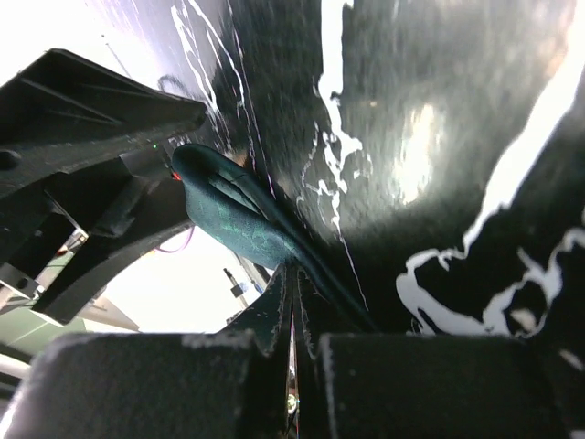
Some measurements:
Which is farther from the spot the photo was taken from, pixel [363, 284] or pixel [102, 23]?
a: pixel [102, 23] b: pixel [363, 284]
a
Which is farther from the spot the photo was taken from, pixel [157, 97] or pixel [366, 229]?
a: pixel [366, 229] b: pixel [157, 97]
b
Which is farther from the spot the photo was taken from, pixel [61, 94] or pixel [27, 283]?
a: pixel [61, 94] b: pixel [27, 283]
b
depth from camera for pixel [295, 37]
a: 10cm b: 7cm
b
